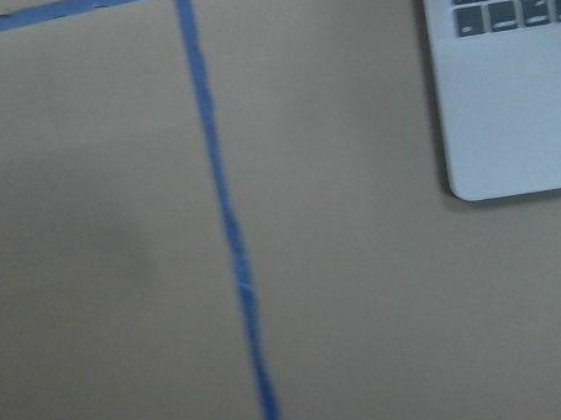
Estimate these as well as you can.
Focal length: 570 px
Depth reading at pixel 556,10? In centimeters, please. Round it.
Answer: 33 cm
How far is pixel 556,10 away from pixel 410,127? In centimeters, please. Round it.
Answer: 11 cm
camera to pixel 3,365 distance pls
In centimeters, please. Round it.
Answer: 33 cm
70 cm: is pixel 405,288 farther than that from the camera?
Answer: no
